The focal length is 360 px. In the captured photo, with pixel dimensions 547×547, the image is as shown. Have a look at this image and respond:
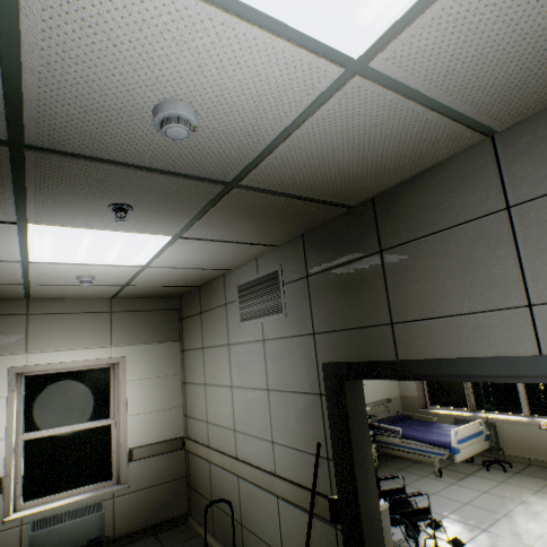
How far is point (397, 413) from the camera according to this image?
766 cm

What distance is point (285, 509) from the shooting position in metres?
3.26

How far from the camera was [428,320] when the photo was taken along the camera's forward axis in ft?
6.93

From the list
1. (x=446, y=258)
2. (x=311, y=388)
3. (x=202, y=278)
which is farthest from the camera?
(x=202, y=278)

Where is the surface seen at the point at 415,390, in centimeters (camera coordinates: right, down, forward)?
(312, 258, 782)

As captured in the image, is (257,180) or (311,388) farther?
(311,388)

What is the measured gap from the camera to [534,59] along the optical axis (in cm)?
132

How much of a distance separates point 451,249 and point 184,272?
9.72 feet

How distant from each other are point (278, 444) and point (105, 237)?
238 cm

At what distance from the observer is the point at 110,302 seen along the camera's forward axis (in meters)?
5.35

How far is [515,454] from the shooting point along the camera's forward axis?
20.0ft

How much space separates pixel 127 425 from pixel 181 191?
422cm

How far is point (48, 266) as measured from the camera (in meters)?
3.38

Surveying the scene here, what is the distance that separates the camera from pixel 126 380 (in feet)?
17.1

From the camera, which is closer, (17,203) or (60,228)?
(17,203)

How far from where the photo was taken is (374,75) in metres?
1.35

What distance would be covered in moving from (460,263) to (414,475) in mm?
5503

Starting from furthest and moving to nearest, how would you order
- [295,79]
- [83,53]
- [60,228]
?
[60,228]
[295,79]
[83,53]

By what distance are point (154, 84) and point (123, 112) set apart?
0.21m

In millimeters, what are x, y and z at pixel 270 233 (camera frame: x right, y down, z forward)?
(-21, -332, 3047)

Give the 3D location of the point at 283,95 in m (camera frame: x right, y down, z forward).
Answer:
(0.04, -0.68, 1.40)

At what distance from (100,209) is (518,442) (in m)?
7.32

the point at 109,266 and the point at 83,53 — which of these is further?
the point at 109,266
